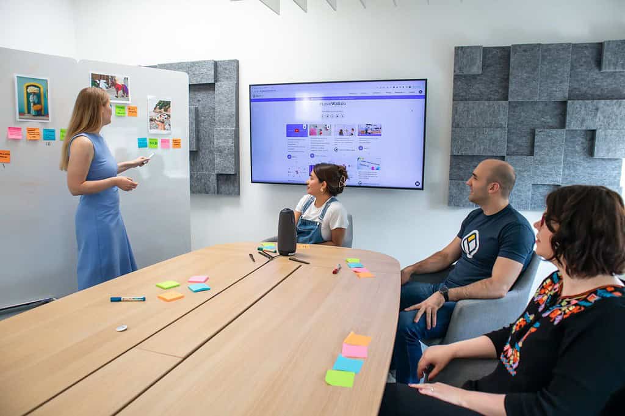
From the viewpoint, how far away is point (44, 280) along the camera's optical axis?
2871 millimetres

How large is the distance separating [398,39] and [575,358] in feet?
9.47

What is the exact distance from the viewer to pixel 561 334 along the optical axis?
3.51 ft

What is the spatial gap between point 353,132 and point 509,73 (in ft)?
4.00

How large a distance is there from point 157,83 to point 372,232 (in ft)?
7.04

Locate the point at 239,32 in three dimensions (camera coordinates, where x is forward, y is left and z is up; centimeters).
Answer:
(371, 65, 156)

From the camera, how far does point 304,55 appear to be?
3.56 meters

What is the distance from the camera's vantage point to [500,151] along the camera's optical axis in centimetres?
312

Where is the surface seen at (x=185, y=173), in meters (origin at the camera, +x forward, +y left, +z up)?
(3.62, 1.10, 0.30)

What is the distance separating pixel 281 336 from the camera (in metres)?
1.30

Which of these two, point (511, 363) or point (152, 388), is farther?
point (511, 363)

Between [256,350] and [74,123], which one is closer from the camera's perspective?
[256,350]

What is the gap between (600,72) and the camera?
115 inches

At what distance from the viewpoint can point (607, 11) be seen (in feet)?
9.55

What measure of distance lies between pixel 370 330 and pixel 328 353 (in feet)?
0.72

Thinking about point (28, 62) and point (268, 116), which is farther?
point (268, 116)

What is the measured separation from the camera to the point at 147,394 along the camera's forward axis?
984 mm

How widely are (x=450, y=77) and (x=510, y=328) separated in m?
2.35

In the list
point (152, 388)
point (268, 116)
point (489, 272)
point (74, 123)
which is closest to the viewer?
point (152, 388)

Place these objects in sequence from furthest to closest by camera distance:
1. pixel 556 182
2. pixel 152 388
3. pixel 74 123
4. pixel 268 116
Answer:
pixel 268 116 > pixel 556 182 > pixel 74 123 > pixel 152 388

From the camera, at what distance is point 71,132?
253 cm

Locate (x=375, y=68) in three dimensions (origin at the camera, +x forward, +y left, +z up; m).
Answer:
(3.40, -0.51, 1.14)

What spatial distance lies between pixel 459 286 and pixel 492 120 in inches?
60.8
